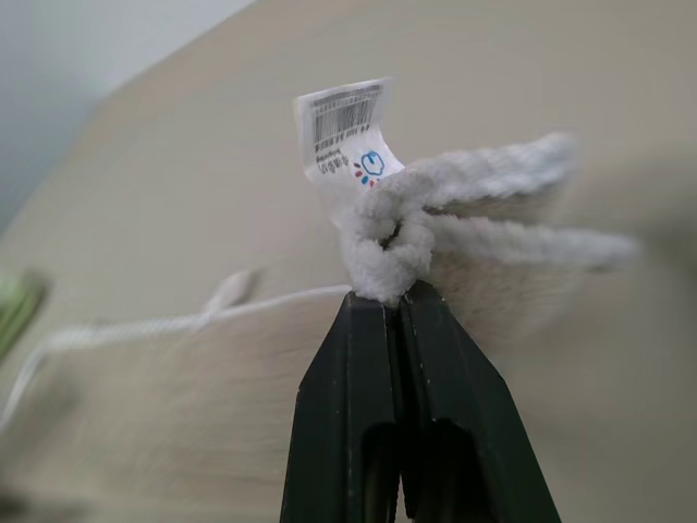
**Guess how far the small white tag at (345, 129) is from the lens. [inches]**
4.7 inches

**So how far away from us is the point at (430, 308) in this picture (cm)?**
7.5 centimeters

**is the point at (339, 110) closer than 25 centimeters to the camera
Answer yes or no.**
yes

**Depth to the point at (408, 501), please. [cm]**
6.8 centimeters

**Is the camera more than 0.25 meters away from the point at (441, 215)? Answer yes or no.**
no

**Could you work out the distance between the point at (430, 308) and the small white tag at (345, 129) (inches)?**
2.6 inches

